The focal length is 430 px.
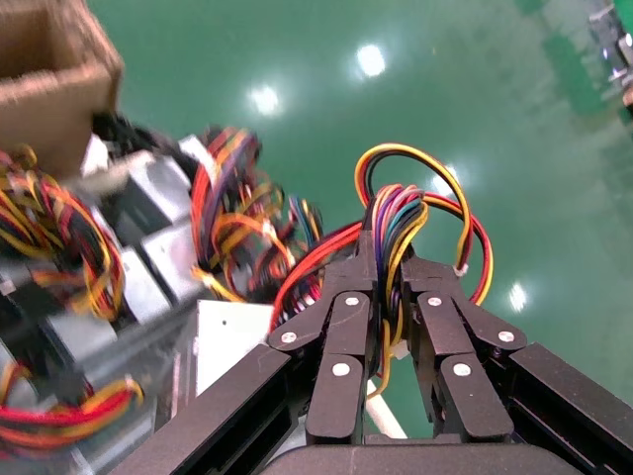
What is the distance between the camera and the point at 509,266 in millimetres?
2542

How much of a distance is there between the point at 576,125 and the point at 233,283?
171.03 inches

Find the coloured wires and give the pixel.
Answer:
[410,213]

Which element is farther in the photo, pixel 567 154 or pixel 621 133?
pixel 621 133

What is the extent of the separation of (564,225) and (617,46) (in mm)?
3655

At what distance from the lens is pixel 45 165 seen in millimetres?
457

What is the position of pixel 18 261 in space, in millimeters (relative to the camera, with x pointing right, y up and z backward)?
(-222, -18, -343)

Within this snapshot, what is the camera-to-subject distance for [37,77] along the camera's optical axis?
46.3 centimetres

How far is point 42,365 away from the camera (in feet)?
1.143

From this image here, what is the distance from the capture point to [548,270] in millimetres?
2787

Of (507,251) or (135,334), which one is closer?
(135,334)

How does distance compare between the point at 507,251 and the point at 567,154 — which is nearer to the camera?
the point at 507,251

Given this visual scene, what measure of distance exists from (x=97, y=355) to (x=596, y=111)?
5144 mm

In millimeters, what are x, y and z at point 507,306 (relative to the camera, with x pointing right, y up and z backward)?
(1116, -401, -2414)

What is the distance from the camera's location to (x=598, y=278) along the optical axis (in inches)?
124.39

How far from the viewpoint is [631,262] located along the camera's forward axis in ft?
11.858

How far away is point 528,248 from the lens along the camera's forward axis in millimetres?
2718

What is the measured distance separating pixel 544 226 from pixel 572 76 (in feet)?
7.125
